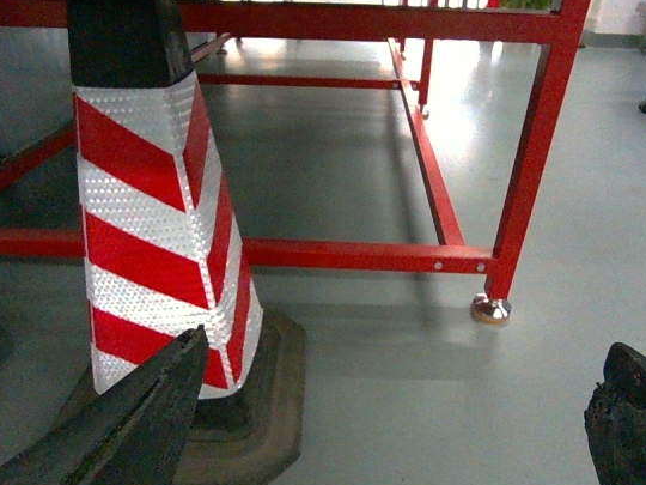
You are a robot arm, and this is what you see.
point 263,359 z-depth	78.4 cm
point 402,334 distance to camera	90.6 cm
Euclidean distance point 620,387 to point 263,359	73.0 cm
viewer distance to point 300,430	70.6 cm
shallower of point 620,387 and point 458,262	point 620,387
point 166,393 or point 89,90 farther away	point 89,90
